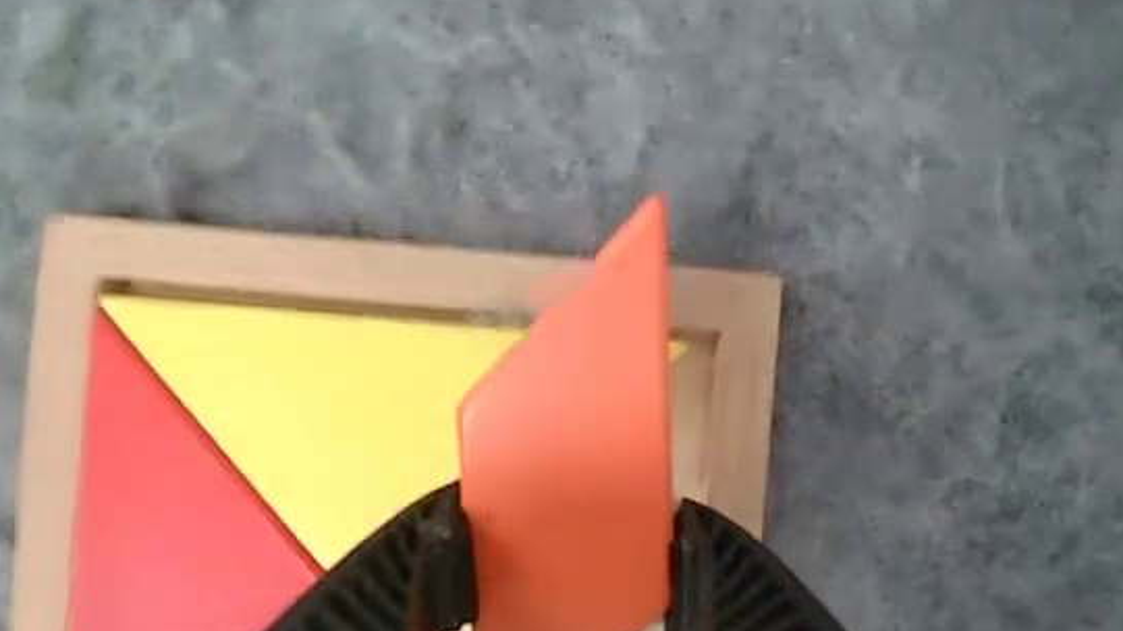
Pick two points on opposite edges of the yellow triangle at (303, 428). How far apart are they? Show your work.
Actual size ≈ 3.7 cm
Edges: (294, 531), (315, 310)
Size in pixels = √((315 − 294)² + (531 − 310)²) = 222 px
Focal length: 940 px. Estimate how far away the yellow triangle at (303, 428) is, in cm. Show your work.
Depth = focal length × actual size / size in pixels = 940 × 3.7 / 222 = 15.7 cm
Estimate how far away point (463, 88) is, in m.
0.16
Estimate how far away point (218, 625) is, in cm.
15.6
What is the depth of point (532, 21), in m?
0.16
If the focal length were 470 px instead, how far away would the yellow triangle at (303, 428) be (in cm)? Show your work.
Depth = focal length × actual size / size in pixels = 470 × 3.7 / 222 = 7.8 cm
